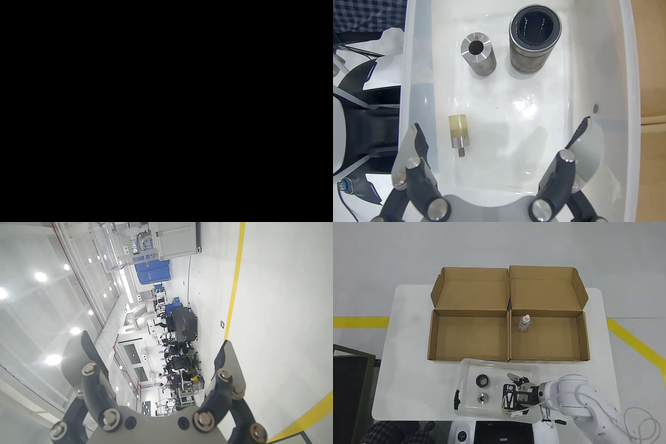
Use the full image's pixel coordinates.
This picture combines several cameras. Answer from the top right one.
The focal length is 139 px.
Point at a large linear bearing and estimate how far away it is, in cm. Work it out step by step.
Position in the image: (535, 45)
Edge pixels: (509, 25), (552, 50)
Apparent size = sqrt((552 - 509)**2 + (50 - 25)**2) = 50 px
Physical size ~ 4.9 cm
Depth = focal length * physical size / apparent size = 139 * 4.9 / 50 = 13.6 cm
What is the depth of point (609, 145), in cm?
12.8
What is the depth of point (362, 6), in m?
0.325
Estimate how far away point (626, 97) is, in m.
0.104
